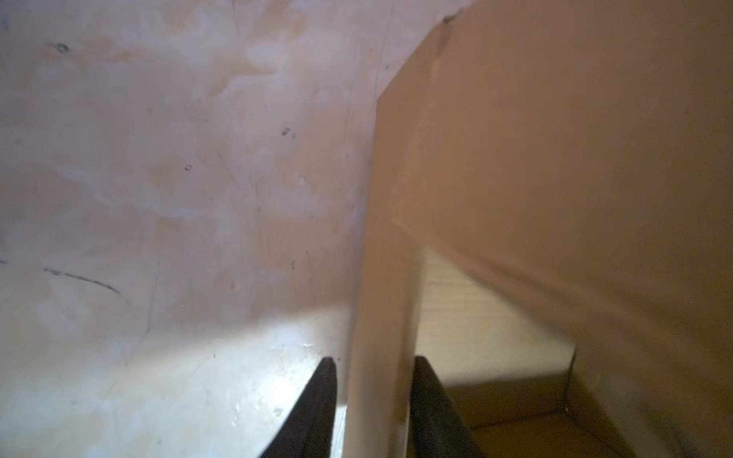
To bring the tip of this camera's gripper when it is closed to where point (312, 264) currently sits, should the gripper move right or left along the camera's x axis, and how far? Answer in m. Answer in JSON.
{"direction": "left", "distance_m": 0.027}

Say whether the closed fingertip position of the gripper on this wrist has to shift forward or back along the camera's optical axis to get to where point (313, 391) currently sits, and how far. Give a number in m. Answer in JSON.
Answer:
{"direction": "back", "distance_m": 0.019}

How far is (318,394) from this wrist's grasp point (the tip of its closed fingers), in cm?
2.6

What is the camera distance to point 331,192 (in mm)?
123

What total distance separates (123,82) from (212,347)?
0.10 meters

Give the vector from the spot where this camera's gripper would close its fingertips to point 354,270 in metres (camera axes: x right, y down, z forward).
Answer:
(-0.008, -0.030, 0.035)

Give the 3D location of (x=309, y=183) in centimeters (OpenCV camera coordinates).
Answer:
(-2.9, -1.9, 11.9)

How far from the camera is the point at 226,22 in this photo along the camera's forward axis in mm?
104

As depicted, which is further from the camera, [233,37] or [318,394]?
[233,37]

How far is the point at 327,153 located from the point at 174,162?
0.06 metres

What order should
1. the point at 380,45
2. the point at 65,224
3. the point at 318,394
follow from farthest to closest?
the point at 380,45 → the point at 65,224 → the point at 318,394

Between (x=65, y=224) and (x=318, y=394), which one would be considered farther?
(x=65, y=224)

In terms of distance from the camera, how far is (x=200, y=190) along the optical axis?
0.11m

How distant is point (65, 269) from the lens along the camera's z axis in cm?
9.5

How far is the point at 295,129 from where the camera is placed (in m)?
0.12

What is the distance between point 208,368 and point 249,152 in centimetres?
9.0

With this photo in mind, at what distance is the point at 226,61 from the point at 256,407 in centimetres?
14.3

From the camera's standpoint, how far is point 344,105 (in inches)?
4.76

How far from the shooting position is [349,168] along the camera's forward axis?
0.407 feet

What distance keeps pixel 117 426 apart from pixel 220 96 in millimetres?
132

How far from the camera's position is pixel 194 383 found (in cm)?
11.1

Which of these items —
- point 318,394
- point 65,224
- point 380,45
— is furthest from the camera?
point 380,45

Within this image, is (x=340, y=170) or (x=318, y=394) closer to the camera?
(x=318, y=394)

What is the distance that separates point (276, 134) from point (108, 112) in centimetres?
5.9

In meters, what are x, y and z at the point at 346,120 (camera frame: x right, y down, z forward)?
(-0.012, -0.047, 0.122)

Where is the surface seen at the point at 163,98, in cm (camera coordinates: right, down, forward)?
(-8.1, -4.6, 10.0)

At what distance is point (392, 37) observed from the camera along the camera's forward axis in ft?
0.41
